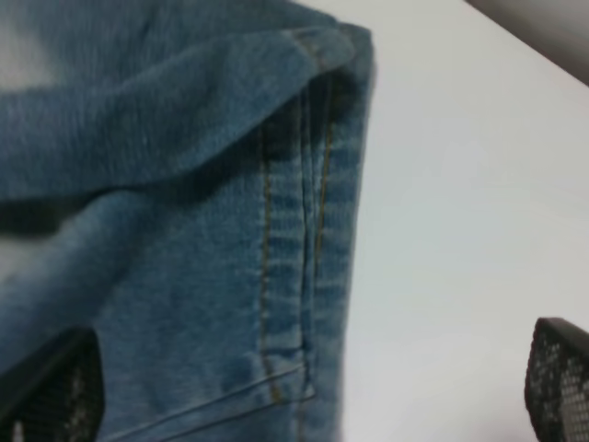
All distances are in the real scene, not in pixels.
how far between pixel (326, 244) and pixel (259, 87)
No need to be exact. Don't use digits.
Seven centimetres.
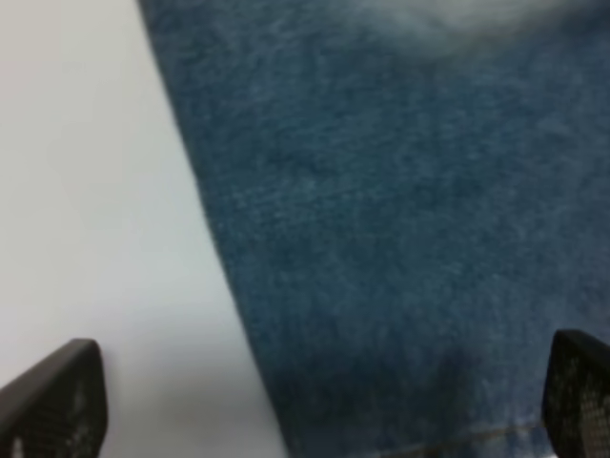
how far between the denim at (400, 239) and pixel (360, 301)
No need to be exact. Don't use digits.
Two centimetres.
